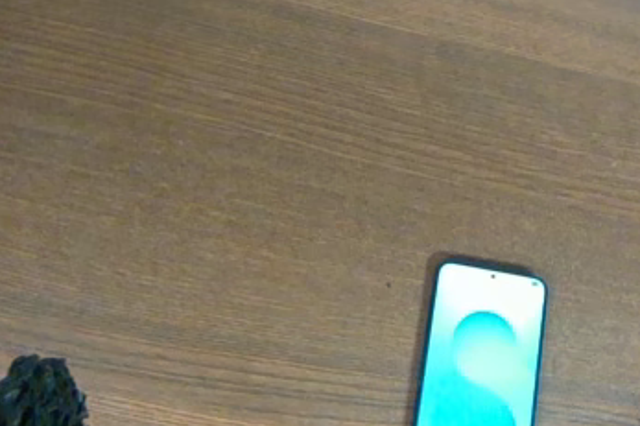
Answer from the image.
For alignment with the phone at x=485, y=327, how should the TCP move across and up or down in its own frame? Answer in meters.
Shift 0.078 meters right and 0.185 meters down.
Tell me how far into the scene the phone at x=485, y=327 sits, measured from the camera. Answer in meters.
That's 0.387 meters.
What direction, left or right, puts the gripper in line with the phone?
That's right.
